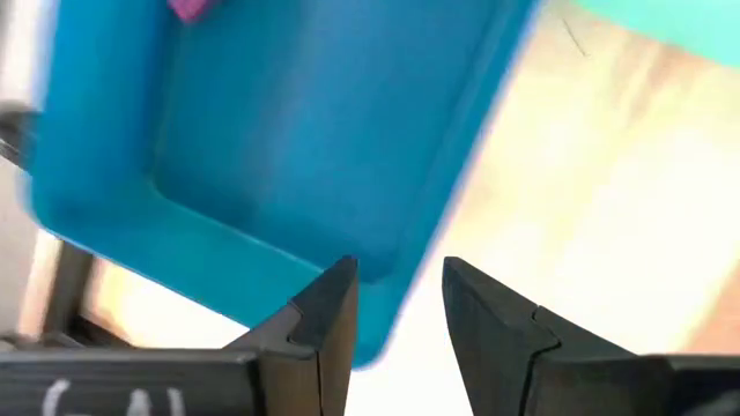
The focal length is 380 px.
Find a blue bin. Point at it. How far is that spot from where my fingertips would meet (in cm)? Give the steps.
Where the fingertips would meet: pixel (407, 277), depth: about 11.0 cm
Blue bin: pixel (258, 133), depth: about 22.2 cm
Ahead = object depth - fingertip depth = 22.2 - 11.0 = 11.2 cm
Right of the fingertips: about -7.8 cm
Down from the fingertips: about -6.6 cm
Total distance = sqrt(ahead^2 + right^2 + down^2) = sqrt(11.2^2 + (-7.8)^2 + (-6.6)^2) = 15.2 cm
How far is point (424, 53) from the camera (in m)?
0.20
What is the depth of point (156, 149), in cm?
23.6
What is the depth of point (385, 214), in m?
0.21
